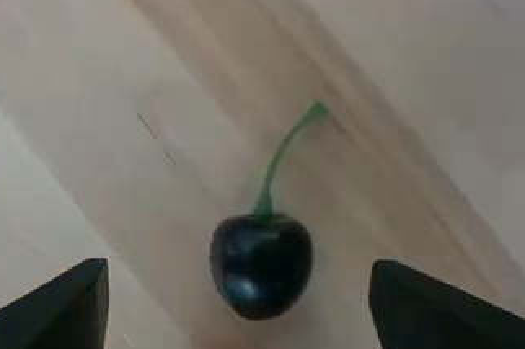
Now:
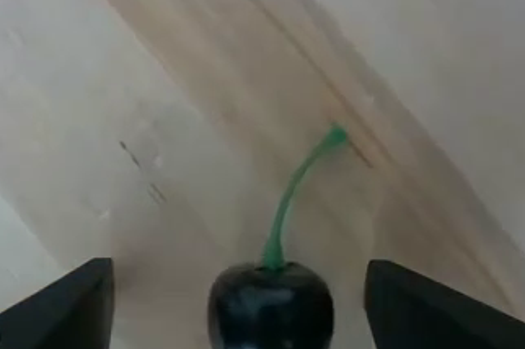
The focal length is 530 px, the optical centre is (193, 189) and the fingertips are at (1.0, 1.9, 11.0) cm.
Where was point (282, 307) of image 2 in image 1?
[271, 246]
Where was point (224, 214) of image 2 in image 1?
[223, 173]
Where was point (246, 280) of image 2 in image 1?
[242, 226]
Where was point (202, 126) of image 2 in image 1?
[206, 101]
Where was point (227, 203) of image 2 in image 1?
[225, 164]
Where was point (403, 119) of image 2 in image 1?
[374, 96]
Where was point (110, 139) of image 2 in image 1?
[127, 111]
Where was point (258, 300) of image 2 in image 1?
[251, 242]
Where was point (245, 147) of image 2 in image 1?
[241, 118]
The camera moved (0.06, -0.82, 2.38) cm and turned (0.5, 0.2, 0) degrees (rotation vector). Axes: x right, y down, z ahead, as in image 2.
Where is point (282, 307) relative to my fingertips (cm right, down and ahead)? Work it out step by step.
In image 1: (271, 246)
Lens distortion: small
Corrected for the turn = (271, 246) rotated by (-0.5, -0.2, 0) degrees = (269, 251)
Parallax in y = 251 - 307 = -56 px
Pixels from centre = 251 - 189 = 62 px
Depth = (focal length * move down - pixels from centre * move ahead) / parallax = (530 * (-0.82) - 62 * 2.38) / (-56) = (-434.6 - 147.56) / (-56) = -582.16 / (-56) = 10.4 cm
Right of the camera = (x - centre x) * depth / focal length = (282 - 193) * 10.4 / 530 = 1.7 cm
Down from the camera = (y - centre y) * depth / focal length = (307 - 189) * 10.4 / 530 = 2.3 cm
Offset = (right, down, depth) - fingertips = (1.7, 2.3, 10.4) - (1.0, 1.9, 11.0) = (0.7, 0.4, -0.6) cm
Between the fingers? yes
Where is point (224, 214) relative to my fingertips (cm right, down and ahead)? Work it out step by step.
In image 1: (223, 173)
Lens distortion: small
Corrected for the turn = (223, 173) rotated by (-0.5, -0.2, 0) degrees = (221, 178)
Parallax in y = 178 - 214 = -36 px
Pixels from centre = 178 - 189 = -11 px
Depth = (focal length * move down - pixels from centre * move ahead) / parallax = (530 * (-0.82) - (-11) * 2.38) / (-36) = (-434.6 - (-26.18)) / (-36) = -408.42 / (-36) = 11.3 cm
Right of the camera = (x - centre x) * depth / focal length = (224 - 193) * 11.3 / 530 = 0.7 cm
Down from the camera = (y - centre y) * depth / focal length = (214 - 189) * 11.3 / 530 = 0.5 cm
Offset = (right, down, depth) - fingertips = (0.7, 0.5, 11.3) - (1.0, 1.9, 11.0) = (-0.3, -1.4, 0.3) cm
Between the fingers? maybe
